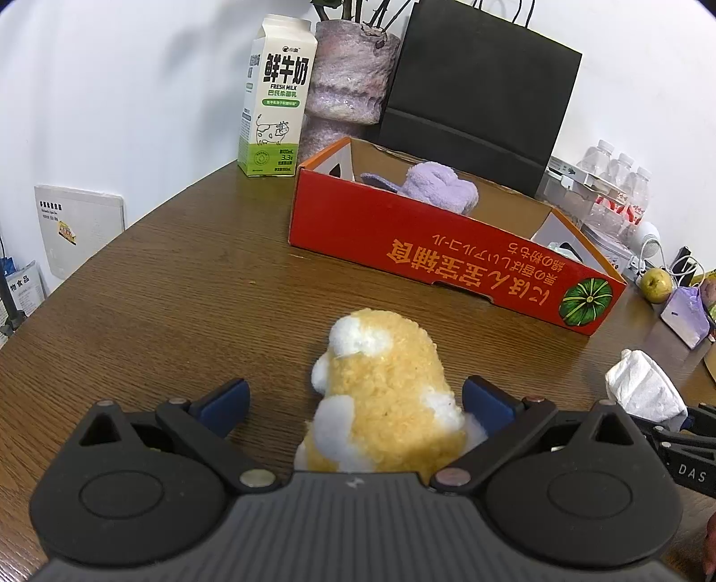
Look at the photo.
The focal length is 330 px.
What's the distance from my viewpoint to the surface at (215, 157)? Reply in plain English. Maybe 56.8 centimeters.
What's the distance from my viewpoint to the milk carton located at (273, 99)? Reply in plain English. Maybe 36.4 centimeters.
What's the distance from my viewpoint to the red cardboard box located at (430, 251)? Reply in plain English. Maybe 26.7 centimeters.
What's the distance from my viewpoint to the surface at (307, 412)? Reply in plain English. Maybe 16.1 centimeters.
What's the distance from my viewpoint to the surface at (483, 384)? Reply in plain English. Maybe 12.5 centimeters.
